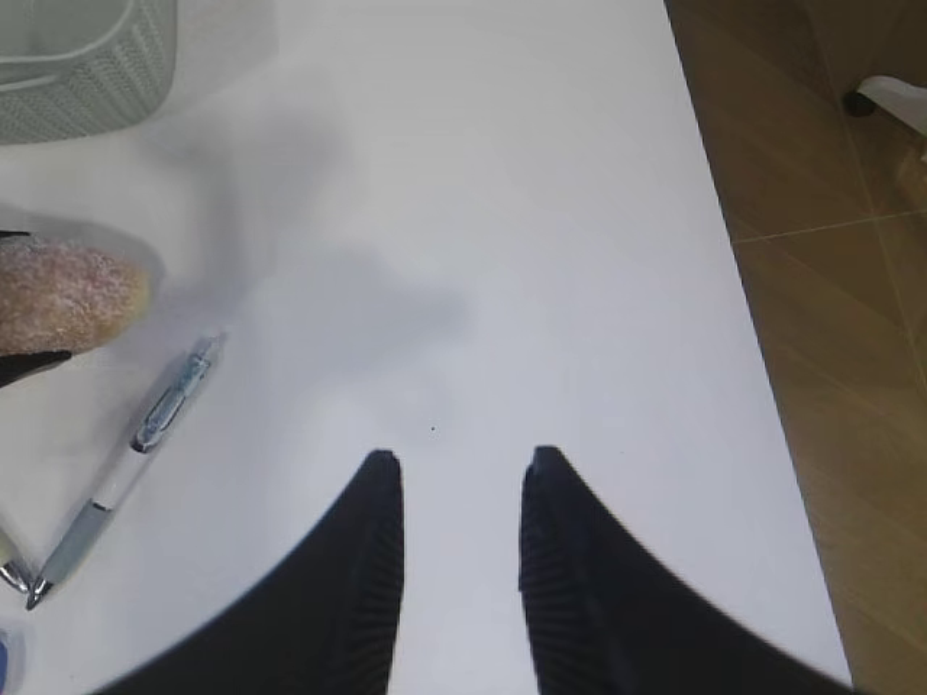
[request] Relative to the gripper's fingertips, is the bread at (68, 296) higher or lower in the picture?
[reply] Higher.
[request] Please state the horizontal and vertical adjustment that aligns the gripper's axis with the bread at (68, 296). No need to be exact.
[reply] Left: 7 inches and down: 2 inches.
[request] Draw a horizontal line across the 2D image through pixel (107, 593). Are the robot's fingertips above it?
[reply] Yes.
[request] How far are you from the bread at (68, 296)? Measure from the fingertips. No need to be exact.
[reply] About 11 inches.
